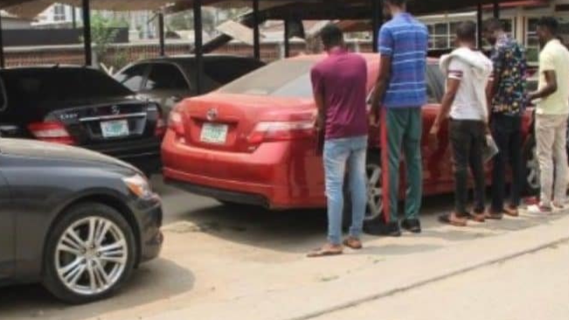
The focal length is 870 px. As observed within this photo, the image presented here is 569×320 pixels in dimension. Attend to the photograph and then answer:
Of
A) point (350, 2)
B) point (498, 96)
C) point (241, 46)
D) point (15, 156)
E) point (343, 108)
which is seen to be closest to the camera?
point (15, 156)

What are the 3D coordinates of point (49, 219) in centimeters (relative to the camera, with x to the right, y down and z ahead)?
(-153, 38, 566)

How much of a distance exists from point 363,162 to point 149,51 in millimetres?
29712

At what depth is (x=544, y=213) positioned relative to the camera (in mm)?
8576

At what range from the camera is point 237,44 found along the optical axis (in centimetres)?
3654

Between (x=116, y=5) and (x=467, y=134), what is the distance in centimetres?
1071

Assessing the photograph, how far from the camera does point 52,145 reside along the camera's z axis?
6412 millimetres

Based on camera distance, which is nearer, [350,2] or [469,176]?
[469,176]

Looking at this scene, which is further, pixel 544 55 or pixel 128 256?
pixel 544 55

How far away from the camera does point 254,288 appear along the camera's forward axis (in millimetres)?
6197

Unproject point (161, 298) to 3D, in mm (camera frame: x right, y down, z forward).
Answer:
(-855, 961, 6036)

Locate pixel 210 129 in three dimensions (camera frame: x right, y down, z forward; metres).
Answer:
(-0.66, -0.27, 7.73)

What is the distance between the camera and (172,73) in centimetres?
1235

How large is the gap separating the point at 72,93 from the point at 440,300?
5.27 meters

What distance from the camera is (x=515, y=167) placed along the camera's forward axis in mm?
8505

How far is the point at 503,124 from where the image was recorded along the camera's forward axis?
8.20m

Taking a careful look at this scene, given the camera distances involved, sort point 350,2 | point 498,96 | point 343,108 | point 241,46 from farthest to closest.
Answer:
point 241,46
point 350,2
point 498,96
point 343,108

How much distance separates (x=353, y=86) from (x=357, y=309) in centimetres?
197

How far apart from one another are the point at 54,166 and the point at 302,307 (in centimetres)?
189

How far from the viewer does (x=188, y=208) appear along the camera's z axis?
29.9 feet

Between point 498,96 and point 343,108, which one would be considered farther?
point 498,96

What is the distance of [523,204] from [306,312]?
14.6 feet

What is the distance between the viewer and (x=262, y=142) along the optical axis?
7.22 metres
